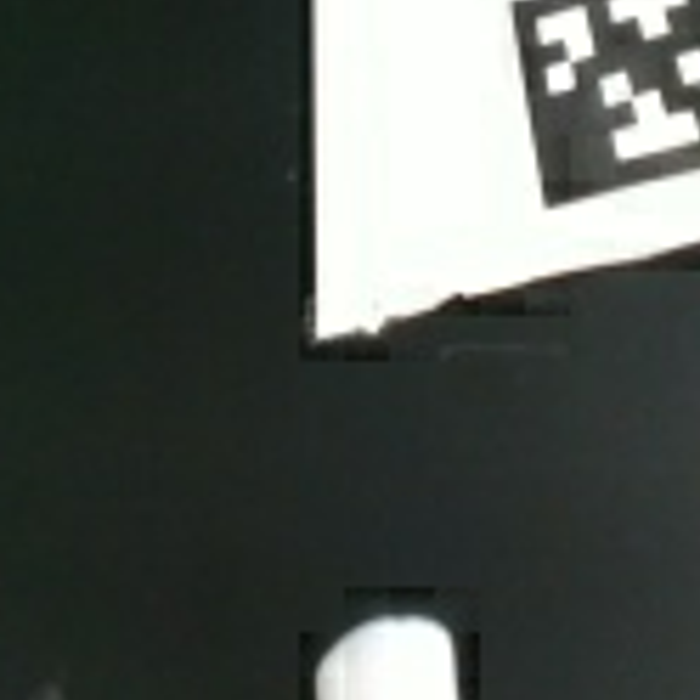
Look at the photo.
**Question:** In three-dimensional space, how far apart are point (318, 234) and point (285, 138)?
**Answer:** 2.3 cm

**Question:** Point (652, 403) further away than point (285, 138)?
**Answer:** nope

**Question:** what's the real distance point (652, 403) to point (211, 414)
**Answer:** 8.9 cm

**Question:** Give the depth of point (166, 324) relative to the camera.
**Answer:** 20.1 cm

